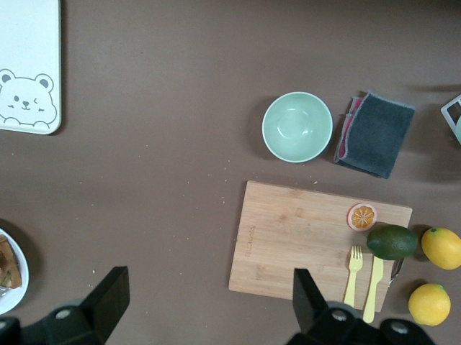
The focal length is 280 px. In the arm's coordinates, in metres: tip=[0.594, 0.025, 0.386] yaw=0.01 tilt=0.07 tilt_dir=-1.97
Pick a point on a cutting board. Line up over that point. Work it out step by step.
Cutting board: at (292, 228)
Spot straight below the gripper: (229, 169)
Gap right in the image ≈ 0.121 m
Gap up in the image ≈ -0.117 m
Image right, in the arm's axes = (cos(yaw), sin(yaw)) = (cos(0.01), sin(0.01)) = (1.000, 0.010)
Image up, in the arm's axes = (-sin(yaw), cos(yaw)) = (-0.010, 1.000)
Move = gap right × image right + gap up × image up = 0.121 × (1.000, 0.010) + (-0.117) × (-0.010, 1.000) = (0.122, -0.116) m
Goal = tip + move = (0.594, 0.025) + (0.122, -0.116) = (0.716, -0.091) m
Distance to move = √(0.122² + (-0.116)²) = 0.168 m
Lined up before moving (within 0.02 m)? 0.168 ≥ 0.02, so no
